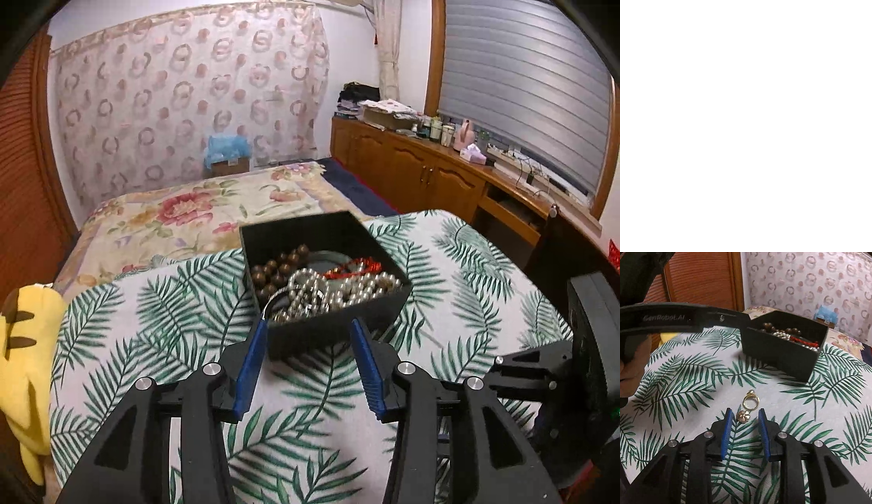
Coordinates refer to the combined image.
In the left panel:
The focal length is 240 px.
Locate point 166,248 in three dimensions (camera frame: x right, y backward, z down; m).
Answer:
(-0.501, -0.726, -0.055)

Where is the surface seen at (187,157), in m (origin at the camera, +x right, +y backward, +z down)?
(-0.988, -1.607, -0.855)

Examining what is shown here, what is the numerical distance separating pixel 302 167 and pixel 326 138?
3.272 feet

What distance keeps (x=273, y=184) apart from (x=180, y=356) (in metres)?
1.076

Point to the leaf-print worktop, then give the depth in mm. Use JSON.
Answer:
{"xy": [154, 310], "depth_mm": 216}

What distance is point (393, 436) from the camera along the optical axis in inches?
5.52

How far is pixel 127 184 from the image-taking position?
1.442m

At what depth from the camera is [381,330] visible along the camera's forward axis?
0.717ft

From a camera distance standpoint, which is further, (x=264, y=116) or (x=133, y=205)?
(x=264, y=116)

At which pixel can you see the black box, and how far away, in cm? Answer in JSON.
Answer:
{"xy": [325, 279], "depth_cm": 22.3}

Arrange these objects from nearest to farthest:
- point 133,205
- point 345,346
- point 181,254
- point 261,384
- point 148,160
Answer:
1. point 261,384
2. point 345,346
3. point 181,254
4. point 133,205
5. point 148,160

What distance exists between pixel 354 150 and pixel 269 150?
28.65 inches

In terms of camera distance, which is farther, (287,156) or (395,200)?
(287,156)

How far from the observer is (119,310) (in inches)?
8.18

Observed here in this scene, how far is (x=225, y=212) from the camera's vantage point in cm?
91.9

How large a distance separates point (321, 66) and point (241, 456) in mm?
2323

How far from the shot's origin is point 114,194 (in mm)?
1423

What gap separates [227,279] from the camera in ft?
0.843

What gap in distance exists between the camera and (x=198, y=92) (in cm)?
131.5
